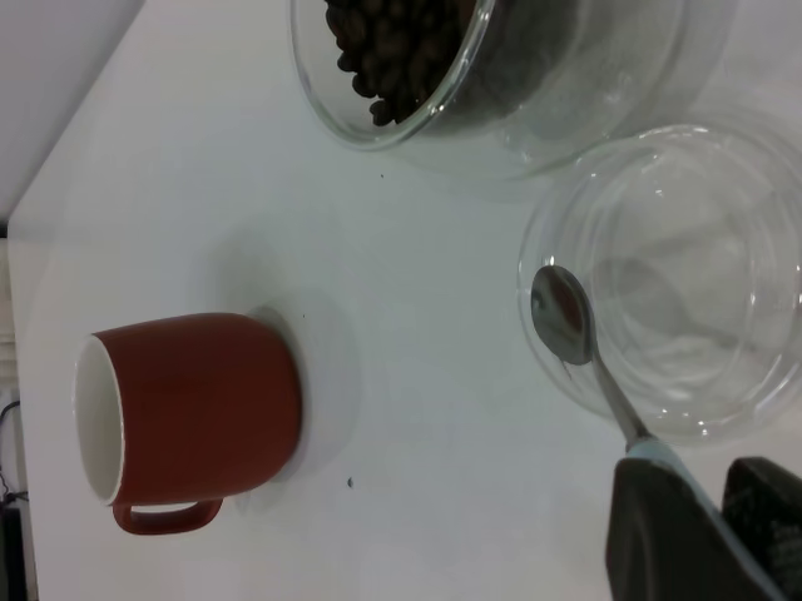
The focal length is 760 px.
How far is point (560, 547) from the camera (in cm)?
25.2
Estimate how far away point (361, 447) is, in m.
0.340
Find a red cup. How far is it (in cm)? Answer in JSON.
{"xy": [188, 401], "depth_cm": 33.7}
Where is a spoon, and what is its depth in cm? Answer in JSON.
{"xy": [560, 306], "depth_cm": 20.4}
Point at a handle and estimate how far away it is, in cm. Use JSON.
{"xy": [171, 522], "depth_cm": 40.6}
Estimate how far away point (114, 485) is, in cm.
35.6
